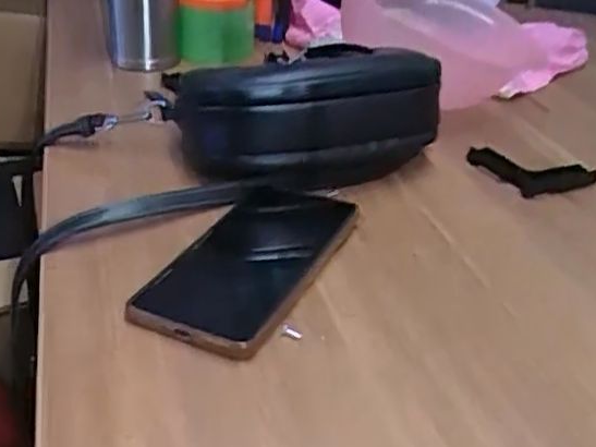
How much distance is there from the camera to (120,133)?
0.554 m

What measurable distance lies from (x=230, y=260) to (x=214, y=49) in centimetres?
33.7

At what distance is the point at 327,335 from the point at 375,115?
18.6 cm

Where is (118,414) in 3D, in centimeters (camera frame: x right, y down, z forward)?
(-8.1, 8.6, 32.1)

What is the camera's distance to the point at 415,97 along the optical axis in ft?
1.688

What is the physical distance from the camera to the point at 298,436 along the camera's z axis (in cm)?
31.6

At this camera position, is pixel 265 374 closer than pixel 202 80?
Yes

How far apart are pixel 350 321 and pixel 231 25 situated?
0.455m

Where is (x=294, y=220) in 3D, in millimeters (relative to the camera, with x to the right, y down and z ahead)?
(-2, -2, 527)

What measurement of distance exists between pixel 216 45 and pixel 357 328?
0.486 metres

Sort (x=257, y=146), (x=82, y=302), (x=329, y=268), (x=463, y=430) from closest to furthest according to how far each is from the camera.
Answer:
1. (x=463, y=430)
2. (x=82, y=302)
3. (x=329, y=268)
4. (x=257, y=146)

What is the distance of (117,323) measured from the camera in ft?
1.225

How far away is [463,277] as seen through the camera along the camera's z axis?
426 millimetres

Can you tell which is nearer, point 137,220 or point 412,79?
point 137,220

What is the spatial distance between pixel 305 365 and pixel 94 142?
0.297 meters

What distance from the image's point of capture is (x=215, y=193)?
1.621ft

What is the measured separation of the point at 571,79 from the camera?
0.770m

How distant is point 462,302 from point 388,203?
11.4 cm

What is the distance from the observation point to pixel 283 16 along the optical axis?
32.70 inches

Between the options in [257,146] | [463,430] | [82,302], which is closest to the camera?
[463,430]

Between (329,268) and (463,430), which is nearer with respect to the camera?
(463,430)

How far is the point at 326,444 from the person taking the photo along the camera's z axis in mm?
314

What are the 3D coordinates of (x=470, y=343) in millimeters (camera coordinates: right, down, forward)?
(91, 63, 380)
